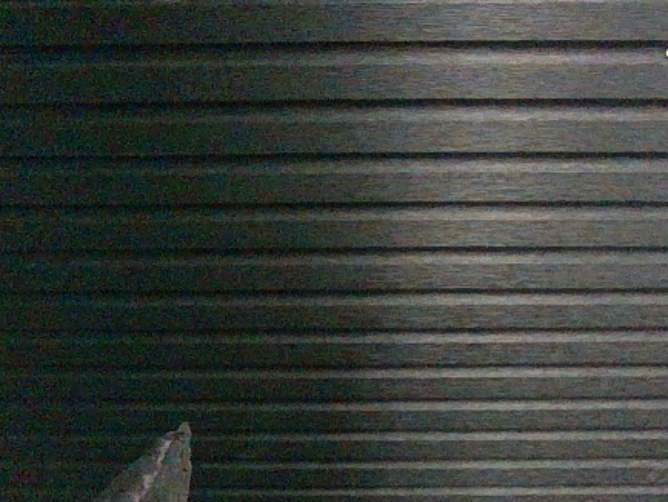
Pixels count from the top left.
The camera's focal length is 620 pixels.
i need the depth for the surface at <427, 484>
A rough figure will do.
358 millimetres.

Is distance camera to the surface at <393, 136> smaller than 100 millimetres? True or false?
False.

Estimate the distance from the camera to the surface at <397, 498>. A rough figure will do.
362 millimetres.

